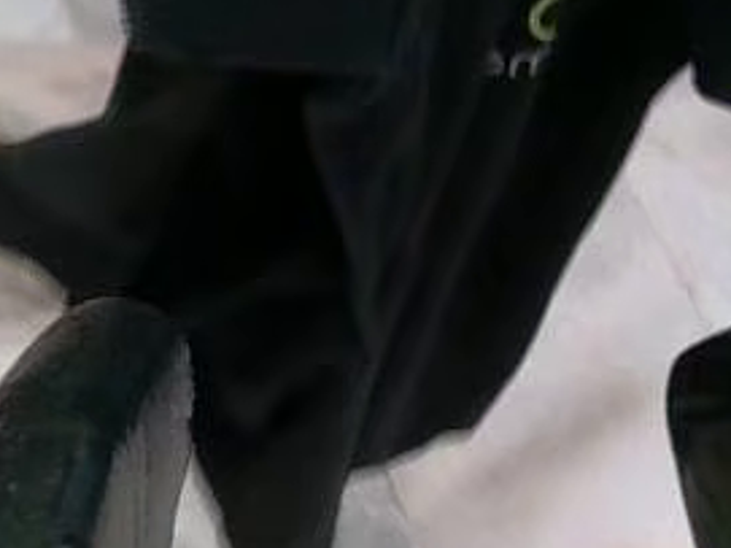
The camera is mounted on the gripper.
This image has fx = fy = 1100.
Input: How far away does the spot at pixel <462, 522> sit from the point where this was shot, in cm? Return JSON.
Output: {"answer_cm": 85.5}
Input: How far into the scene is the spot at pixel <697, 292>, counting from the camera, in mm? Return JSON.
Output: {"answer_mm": 989}
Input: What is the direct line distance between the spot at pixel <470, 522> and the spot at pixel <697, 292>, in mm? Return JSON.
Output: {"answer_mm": 311}
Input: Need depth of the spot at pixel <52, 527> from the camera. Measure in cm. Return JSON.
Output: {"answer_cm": 6.1}
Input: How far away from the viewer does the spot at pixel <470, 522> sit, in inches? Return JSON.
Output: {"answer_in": 33.7}
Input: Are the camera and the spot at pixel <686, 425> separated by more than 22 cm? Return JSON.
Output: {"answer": false}
